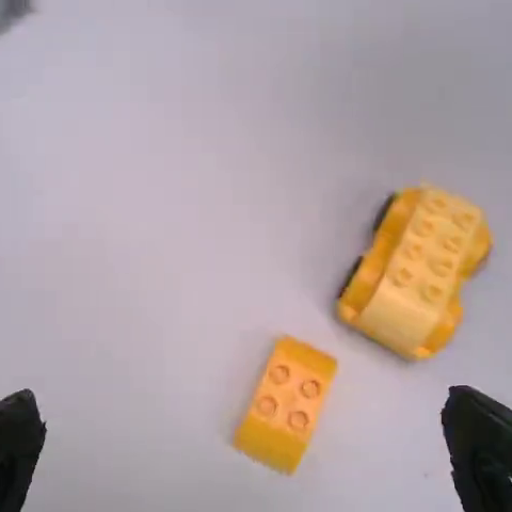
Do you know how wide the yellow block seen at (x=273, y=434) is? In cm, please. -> 3.1cm
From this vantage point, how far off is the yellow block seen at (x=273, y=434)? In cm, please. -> 19.4cm
